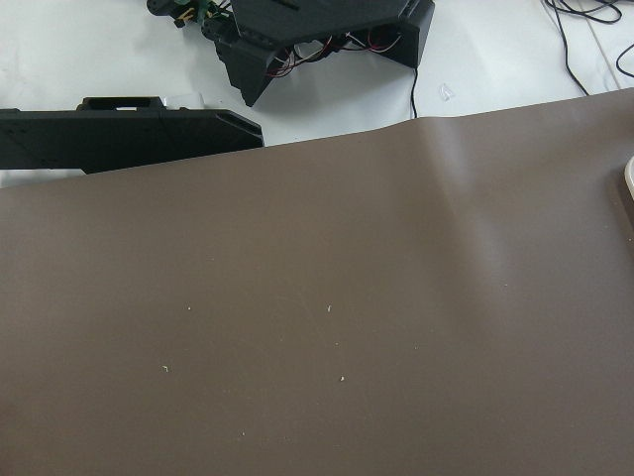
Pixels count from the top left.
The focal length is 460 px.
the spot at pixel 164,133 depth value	53.2 cm.
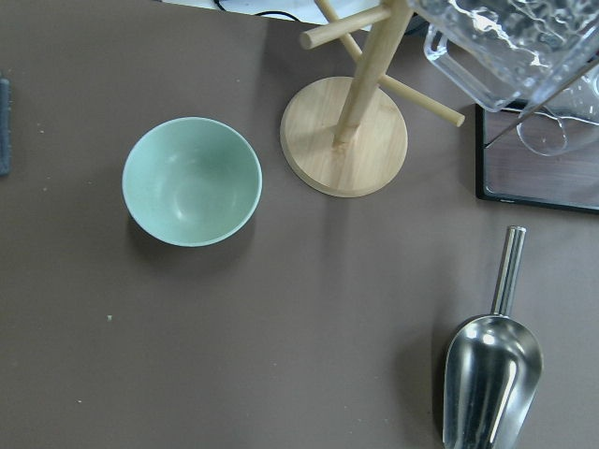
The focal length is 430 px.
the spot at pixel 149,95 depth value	50.6 cm.
